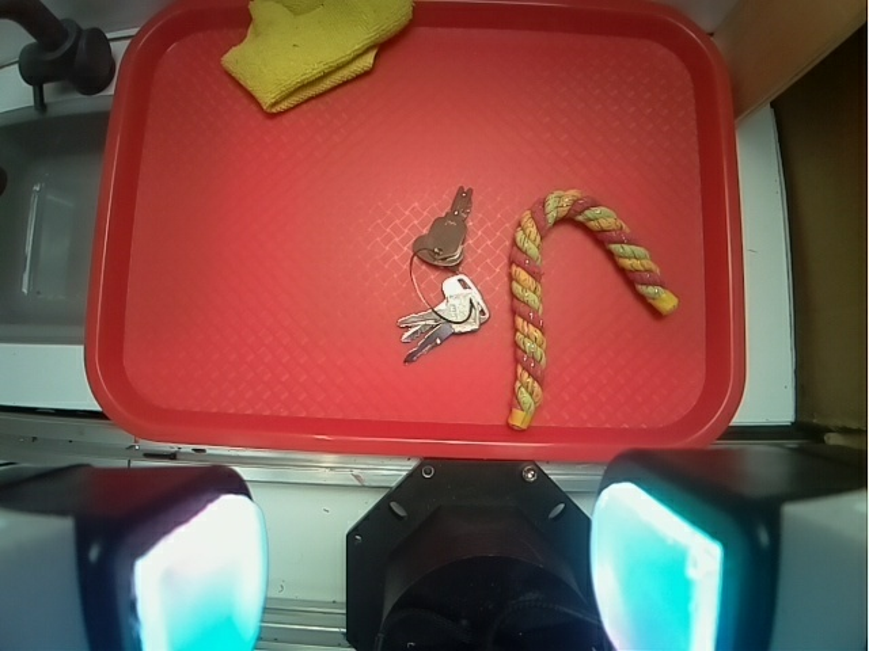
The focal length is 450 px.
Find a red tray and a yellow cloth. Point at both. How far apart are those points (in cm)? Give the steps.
Red tray: pixel (273, 271), depth ≈ 29.3 cm
Yellow cloth: pixel (314, 46), depth ≈ 28.2 cm
Gap in the image plane ≈ 14.9 cm
Depth gap = 29.3 − 28.2 = 1.1 cm
Distance = √(gap in the image plane² + depth gap²) = √(14.9² + 1.1²) = 14.9 cm
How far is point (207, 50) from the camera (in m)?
0.30
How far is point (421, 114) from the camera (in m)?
0.30
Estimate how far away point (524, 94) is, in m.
0.29
